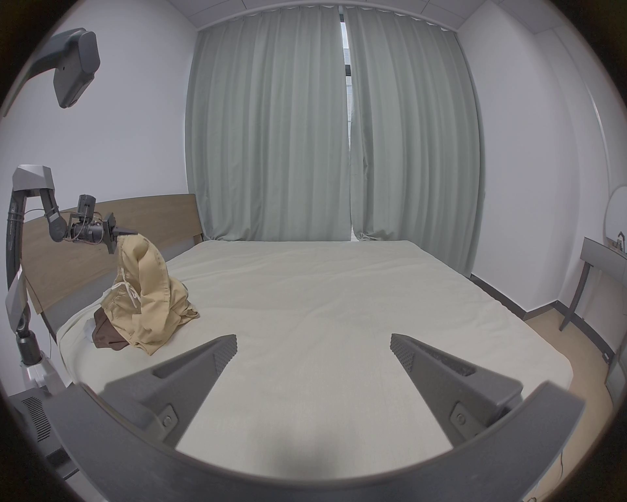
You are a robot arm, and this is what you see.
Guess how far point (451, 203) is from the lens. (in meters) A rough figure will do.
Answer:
approx. 1.21 m
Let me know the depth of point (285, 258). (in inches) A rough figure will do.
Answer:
approx. 42 in
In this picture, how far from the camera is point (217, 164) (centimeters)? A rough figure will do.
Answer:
approx. 131 cm
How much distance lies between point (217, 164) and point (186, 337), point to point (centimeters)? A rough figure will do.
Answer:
approx. 146 cm
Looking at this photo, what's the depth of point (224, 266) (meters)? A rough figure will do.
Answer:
approx. 0.92 m
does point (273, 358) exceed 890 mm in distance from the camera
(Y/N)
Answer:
N
